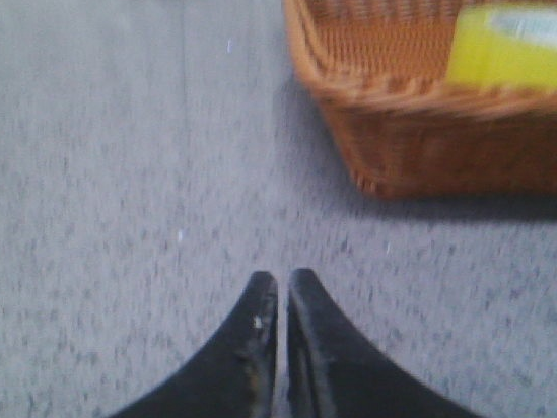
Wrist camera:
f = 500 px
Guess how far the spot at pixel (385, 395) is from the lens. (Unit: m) It's 0.065 m away.
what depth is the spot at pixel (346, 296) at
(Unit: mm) Close to 188 mm.
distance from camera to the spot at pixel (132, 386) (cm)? Approximately 15.6 cm.
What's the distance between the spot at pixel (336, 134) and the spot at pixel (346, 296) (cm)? Approximately 7.2 cm.
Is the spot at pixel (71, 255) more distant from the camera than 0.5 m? No
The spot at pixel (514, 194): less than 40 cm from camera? Yes
